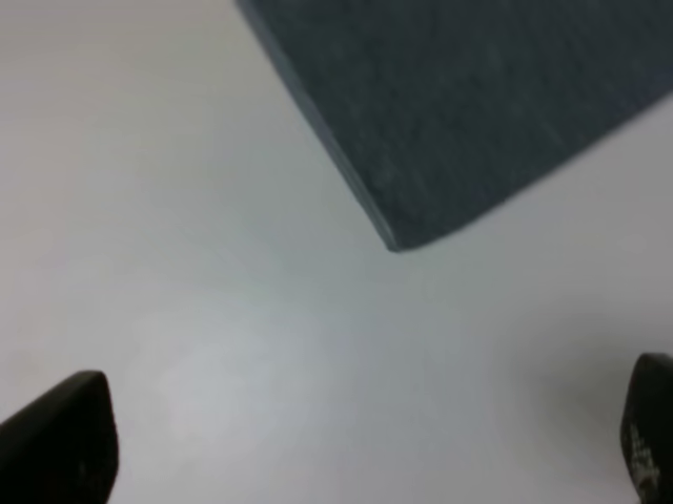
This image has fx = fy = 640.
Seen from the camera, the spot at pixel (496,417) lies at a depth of three hundred thirty millimetres.
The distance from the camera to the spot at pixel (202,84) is three hundred eighty-four millimetres.
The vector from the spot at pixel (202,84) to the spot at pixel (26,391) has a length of two hundred six millimetres.
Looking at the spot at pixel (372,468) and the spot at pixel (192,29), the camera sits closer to the spot at pixel (372,468).
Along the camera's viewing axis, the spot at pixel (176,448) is three hundred fifty-four millimetres out.
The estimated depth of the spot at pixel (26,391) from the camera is three hundred seventy-three millimetres.
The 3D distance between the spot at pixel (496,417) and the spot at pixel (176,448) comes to one hundred seventy-three millimetres.
